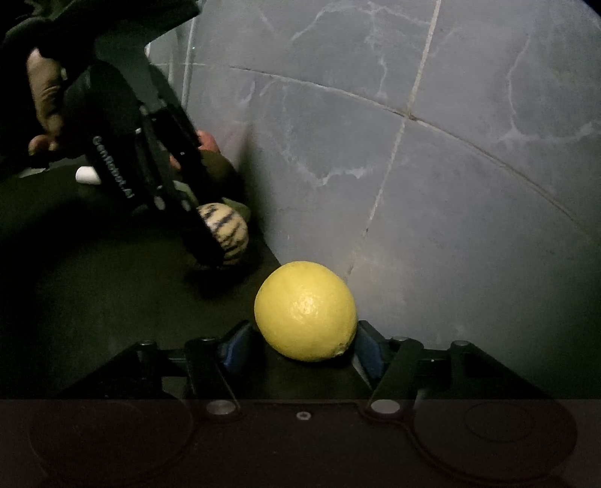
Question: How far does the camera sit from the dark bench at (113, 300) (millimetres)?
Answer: 167 millimetres, roughly.

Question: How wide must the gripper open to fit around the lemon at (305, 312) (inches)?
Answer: I'd estimate 2.2 inches.

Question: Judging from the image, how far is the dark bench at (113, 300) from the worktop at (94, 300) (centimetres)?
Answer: Straight line: 1.6 centimetres.

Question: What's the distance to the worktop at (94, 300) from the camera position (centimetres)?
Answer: 16.2 centimetres or so.

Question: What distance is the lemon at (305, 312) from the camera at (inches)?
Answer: Somewhere near 5.4 inches.

